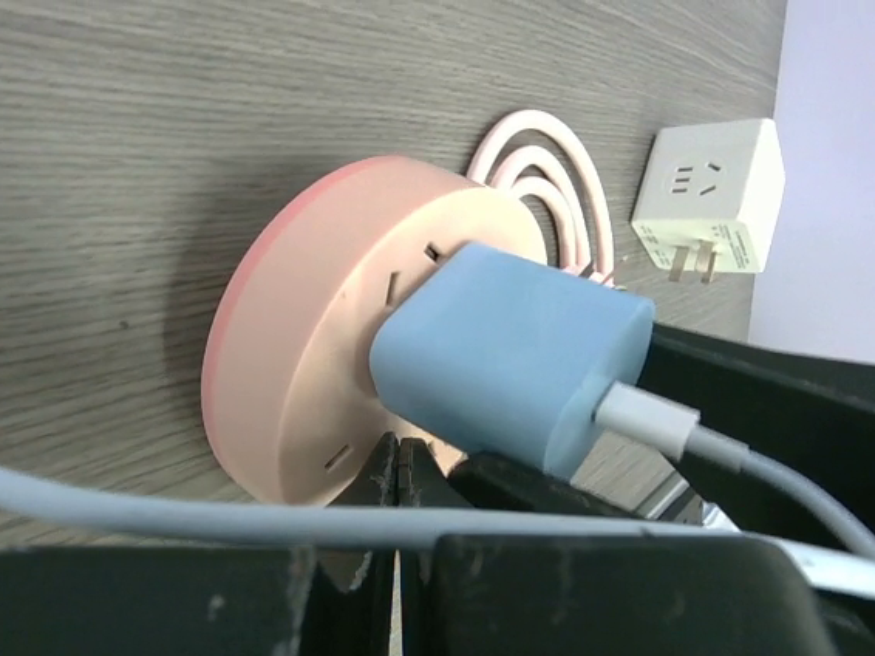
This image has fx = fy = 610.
**How far should the jaws open to grab the white adapter in meters? A rough figure will do. Tell me briefly.**
Somewhere near 0.08 meters.

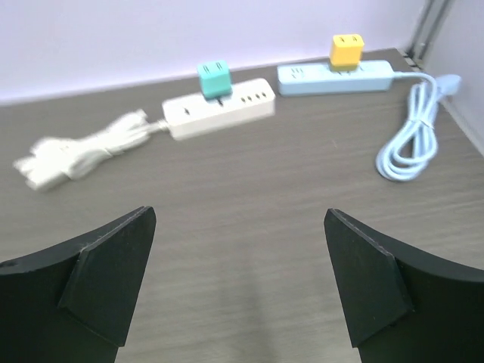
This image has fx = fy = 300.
**How far should the jaws open to grab the plug located at [214, 73] in meters? A rough figure will do. Tell me briefly.**
Somewhere near 0.04 meters.

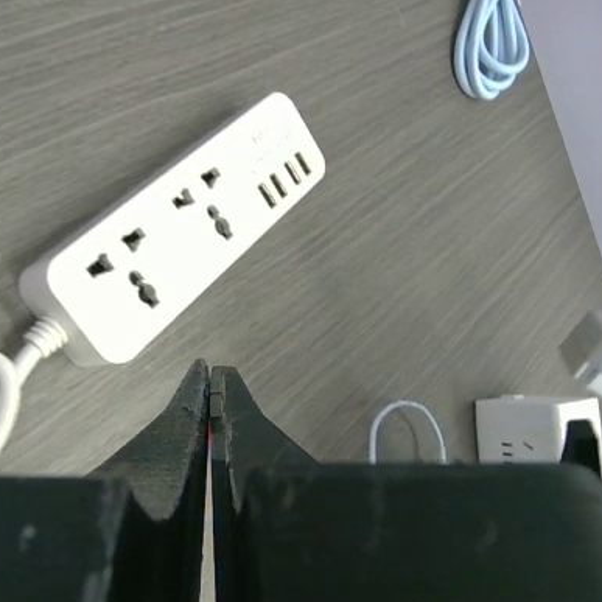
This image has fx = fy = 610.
**How far should the jaws open to grab the socket located at [129, 273] in meters? A rough figure will do. Tell me briefly.**
Somewhere near 0.05 meters.

